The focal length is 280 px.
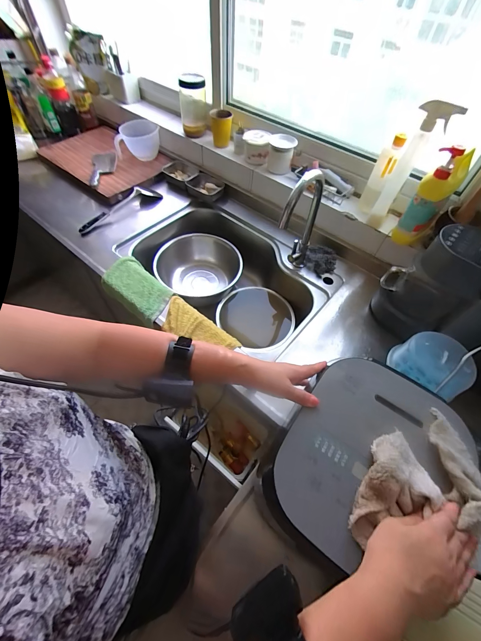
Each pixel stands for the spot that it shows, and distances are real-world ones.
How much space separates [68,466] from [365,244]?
904mm

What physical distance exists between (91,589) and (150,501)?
0.151 metres

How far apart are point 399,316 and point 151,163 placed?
1.088 metres

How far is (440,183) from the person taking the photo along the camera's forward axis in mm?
628

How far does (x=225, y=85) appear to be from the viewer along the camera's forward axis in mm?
985

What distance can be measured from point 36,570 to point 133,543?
0.625 feet

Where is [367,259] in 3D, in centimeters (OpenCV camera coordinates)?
(40.5, -19.4, 89.0)

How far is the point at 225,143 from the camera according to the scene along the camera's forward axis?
1050 millimetres

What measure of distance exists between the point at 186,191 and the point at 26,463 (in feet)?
3.446

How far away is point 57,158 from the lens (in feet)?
3.611

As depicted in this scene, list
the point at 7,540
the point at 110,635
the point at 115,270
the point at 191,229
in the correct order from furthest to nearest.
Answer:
1. the point at 191,229
2. the point at 115,270
3. the point at 110,635
4. the point at 7,540

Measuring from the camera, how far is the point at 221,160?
101.6cm

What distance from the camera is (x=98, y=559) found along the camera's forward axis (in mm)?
246

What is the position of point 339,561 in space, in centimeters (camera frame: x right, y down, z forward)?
(11.5, 28.0, 32.5)

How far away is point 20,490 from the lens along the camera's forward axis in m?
0.205

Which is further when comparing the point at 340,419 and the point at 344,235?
the point at 344,235

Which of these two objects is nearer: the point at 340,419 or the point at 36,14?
the point at 340,419

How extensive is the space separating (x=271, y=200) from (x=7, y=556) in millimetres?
1033

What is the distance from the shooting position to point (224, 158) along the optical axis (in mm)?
1004

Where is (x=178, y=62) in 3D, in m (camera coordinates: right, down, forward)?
(-0.289, -1.210, 1.308)

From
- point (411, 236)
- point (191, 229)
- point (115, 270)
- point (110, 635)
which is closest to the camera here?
point (110, 635)

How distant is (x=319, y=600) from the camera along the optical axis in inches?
10.82

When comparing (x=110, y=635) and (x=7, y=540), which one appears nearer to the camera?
(x=7, y=540)
